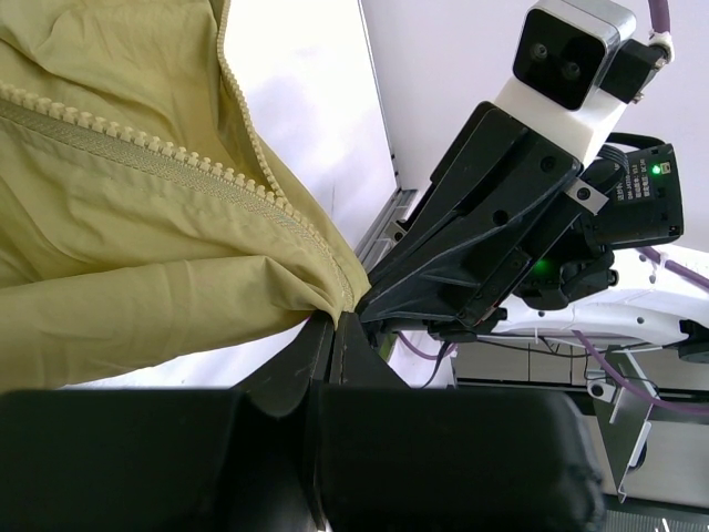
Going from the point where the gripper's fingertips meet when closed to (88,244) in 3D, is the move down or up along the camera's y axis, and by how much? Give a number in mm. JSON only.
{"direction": "up", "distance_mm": 25}

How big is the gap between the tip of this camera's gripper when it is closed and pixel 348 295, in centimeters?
0.9

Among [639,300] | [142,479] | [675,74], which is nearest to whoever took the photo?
[142,479]

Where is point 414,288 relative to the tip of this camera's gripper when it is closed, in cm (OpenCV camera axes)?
(3.5, -0.8, 6.3)

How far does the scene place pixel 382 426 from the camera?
0.105 ft

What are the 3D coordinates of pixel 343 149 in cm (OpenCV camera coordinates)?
(-1.2, -14.1, 50.7)

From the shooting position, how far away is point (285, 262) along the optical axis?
0.137 m

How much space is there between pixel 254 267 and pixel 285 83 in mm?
315

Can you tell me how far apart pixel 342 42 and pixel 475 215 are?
0.403 meters

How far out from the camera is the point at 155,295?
0.411 feet

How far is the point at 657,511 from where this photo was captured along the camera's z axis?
303.4 centimetres

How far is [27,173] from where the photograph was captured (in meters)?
0.139

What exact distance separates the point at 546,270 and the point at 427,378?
486 millimetres

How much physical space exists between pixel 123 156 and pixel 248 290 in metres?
0.062

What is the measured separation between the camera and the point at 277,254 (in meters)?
0.137

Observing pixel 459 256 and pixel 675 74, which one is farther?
pixel 675 74

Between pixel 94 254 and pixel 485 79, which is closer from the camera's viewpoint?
pixel 94 254

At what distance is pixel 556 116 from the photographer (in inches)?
8.39

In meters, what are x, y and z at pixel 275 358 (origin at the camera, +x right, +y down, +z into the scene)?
(-0.018, 0.020, 0.099)

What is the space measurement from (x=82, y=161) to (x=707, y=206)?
77.7 centimetres

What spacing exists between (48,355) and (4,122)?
0.251 feet

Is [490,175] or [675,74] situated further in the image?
[675,74]

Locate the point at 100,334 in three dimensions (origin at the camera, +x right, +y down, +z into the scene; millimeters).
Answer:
(-73, 18, 123)

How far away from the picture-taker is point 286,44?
15.69 inches

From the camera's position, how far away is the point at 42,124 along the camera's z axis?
137 millimetres

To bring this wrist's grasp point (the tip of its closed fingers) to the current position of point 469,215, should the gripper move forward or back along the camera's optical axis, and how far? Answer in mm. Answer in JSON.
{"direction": "forward", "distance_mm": 58}

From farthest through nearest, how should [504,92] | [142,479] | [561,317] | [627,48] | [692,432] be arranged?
[692,432] > [561,317] > [504,92] > [627,48] > [142,479]
